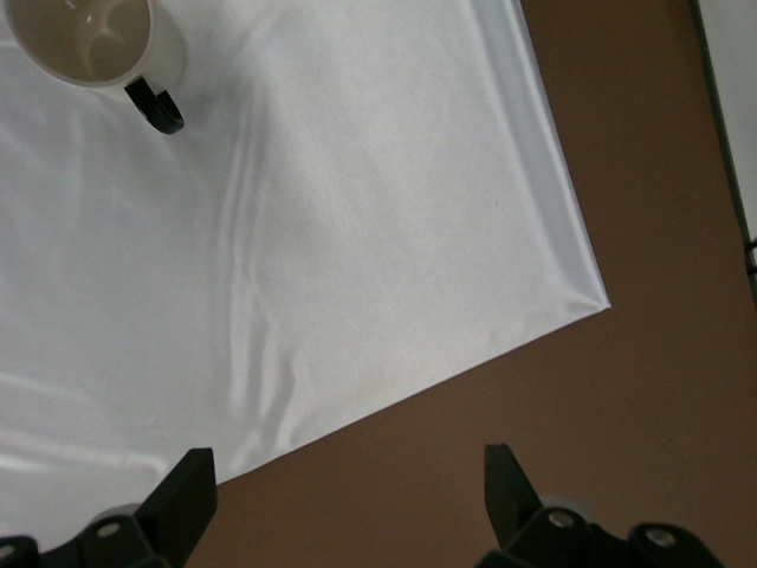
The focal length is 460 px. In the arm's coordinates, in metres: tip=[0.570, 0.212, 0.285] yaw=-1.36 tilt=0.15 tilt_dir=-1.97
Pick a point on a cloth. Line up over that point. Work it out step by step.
Cloth: pixel (356, 227)
Where the gripper would land: (331, 288)
Error right in the picture ≈ 0.025 m
Error up in the picture ≈ 0.058 m
Picture right, in the arm's axes = (cos(yaw), sin(yaw)) = (cos(-1.36), sin(-1.36)) = (0.209, -0.978)
Picture up, in the arm's axes = (-sin(yaw), cos(yaw)) = (0.978, 0.209)
Move = error right × picture right + error up × picture up = 0.025 × (0.209, -0.978) + 0.058 × (0.978, 0.209) = (0.062, -0.012) m
Target = tip + move = (0.570, 0.212) + (0.062, -0.012) = (0.632, 0.200) m
Distance to move = √(0.062² + (-0.012)²) = 0.063 m
Lined up to begin with (within 0.02 m)? 0.063 ≥ 0.02, so no
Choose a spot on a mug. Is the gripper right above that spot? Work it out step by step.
Mug: pixel (116, 47)
Where the gripper would land: (331, 288)
Error right in the picture ≈ -0.173 m
Error up in the picture ≈ 0.212 m
Picture right, in the arm's axes = (cos(yaw), sin(yaw)) = (cos(-1.36), sin(-1.36)) = (0.209, -0.978)
Picture up, in the arm's axes = (-sin(yaw), cos(yaw)) = (0.978, 0.209)
Move = error right × picture right + error up × picture up = -0.173 × (0.209, -0.978) + 0.212 × (0.978, 0.209) = (0.171, 0.214) m
Target = tip + move = (0.570, 0.212) + (0.171, 0.214) = (0.741, 0.426) m
Distance to move = √(0.171² + 0.214²) = 0.274 m
Lined up (within 0.02 m)? 0.274 ≥ 0.02, so no
